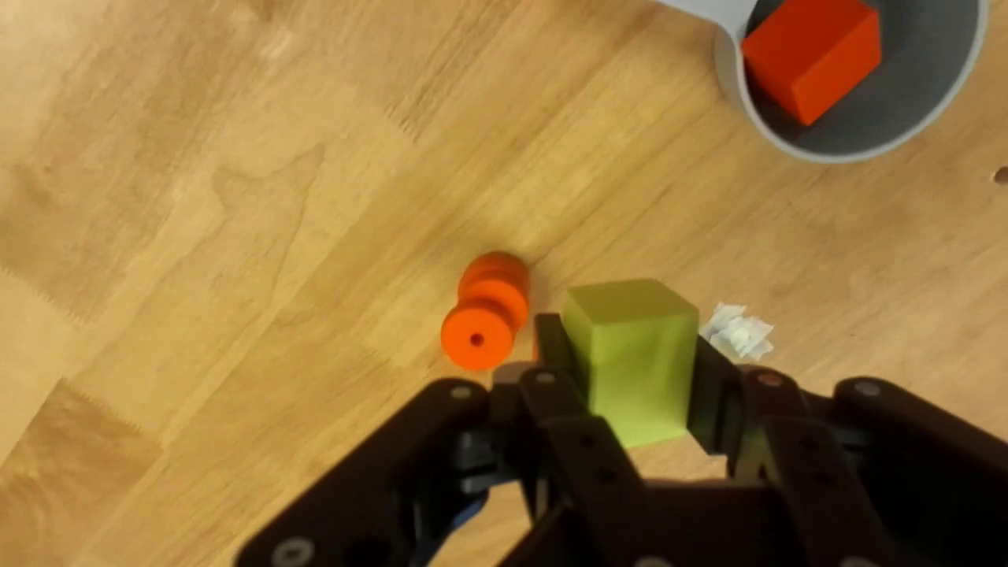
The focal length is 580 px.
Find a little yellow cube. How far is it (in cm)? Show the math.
Pixel: (645, 371)
Edges: (625, 281), (647, 444)
Span in pixels = √((647 - 625)² + (444 - 281)²) = 164 px
True span ≈ 4.3 cm
Depth = focal length × true span / span in pixels = 580 × 4.3 / 164 = 15.2 cm
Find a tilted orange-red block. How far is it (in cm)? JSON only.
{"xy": [816, 50], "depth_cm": 19.6}
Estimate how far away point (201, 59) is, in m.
0.281
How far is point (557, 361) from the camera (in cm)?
13.8
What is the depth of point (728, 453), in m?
0.122
